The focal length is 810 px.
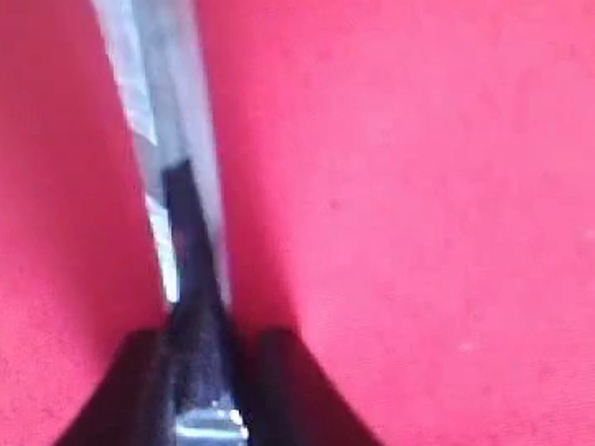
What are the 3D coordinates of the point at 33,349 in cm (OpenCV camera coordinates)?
(-3.6, 1.8, 11.1)

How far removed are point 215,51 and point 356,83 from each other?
1.8cm

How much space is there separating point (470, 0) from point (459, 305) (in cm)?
3.9

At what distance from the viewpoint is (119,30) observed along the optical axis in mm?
95

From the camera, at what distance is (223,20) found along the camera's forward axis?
0.095 meters

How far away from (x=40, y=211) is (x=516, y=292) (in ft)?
0.204

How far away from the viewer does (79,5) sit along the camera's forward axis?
94 mm

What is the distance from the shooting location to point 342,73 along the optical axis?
0.098 meters

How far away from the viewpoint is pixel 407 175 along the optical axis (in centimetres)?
10.3

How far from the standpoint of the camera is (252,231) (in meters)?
0.105

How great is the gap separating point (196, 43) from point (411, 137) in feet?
0.094

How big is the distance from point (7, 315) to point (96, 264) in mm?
15

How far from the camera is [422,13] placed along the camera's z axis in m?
0.096

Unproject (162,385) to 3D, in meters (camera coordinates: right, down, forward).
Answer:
(-0.016, 0.020, 0.099)

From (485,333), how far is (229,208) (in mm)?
37

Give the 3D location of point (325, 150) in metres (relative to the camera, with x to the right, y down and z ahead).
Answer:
(0.003, -0.009, 0.102)

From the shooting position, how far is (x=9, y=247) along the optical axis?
105 millimetres

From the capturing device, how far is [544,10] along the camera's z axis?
96 millimetres
